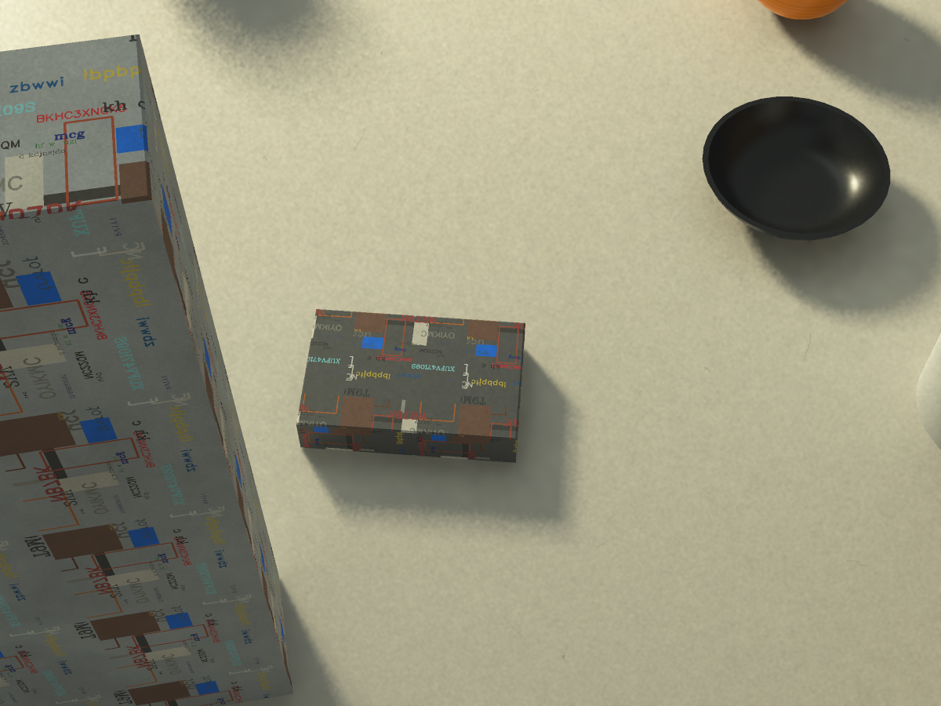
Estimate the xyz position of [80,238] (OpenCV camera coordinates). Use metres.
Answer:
(-0.091, -0.027, 0.334)

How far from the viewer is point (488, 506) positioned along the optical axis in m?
0.643

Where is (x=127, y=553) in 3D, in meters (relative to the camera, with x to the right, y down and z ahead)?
(-0.112, 0.065, 0.466)

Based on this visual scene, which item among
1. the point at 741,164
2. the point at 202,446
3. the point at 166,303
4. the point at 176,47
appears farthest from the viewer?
the point at 176,47

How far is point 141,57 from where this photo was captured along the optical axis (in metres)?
0.354

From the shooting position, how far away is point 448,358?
0.661 meters

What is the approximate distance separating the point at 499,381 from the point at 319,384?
3.24 inches

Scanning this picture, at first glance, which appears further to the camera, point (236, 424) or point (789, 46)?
point (789, 46)

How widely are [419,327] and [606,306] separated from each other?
98 mm

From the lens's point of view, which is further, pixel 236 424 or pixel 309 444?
pixel 309 444

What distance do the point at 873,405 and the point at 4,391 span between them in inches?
16.94

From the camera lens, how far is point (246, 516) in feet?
1.572

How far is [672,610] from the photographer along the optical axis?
0.615 metres

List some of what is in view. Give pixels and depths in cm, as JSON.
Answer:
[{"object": "bowl", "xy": [796, 168], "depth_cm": 74.9}]

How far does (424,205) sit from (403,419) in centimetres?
14.4

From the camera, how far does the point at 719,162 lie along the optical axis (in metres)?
0.740

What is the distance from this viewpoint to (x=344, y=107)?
2.551 ft

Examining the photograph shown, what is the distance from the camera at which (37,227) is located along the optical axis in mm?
329
